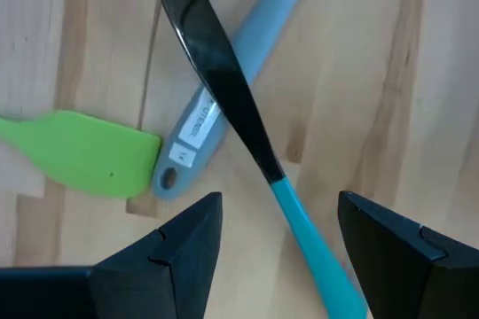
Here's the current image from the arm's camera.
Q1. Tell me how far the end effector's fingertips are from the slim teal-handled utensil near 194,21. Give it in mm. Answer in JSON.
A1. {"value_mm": 91}

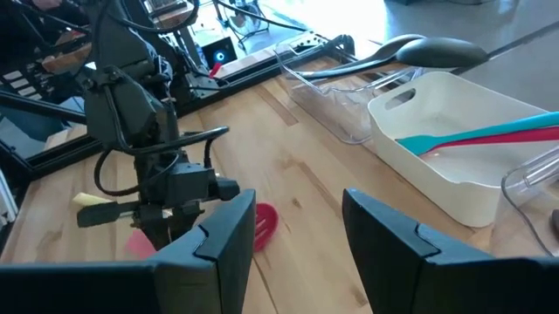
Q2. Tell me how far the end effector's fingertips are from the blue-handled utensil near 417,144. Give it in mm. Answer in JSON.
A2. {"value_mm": 334}

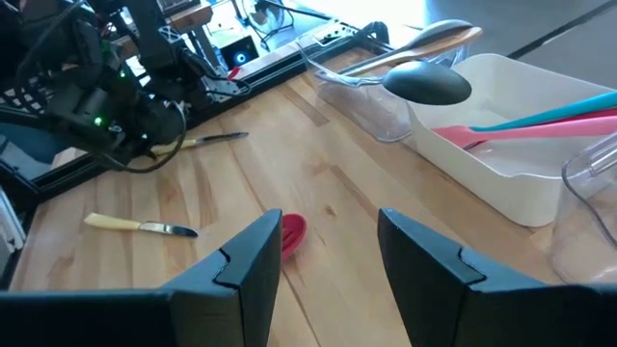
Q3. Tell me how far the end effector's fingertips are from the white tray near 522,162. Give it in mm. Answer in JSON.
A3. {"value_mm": 343}

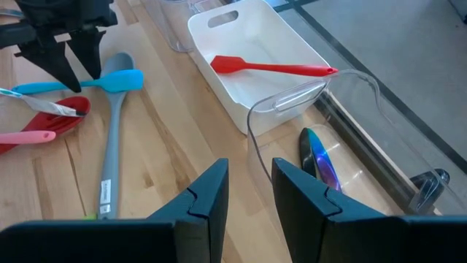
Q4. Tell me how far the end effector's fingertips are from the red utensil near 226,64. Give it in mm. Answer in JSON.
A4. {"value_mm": 303}

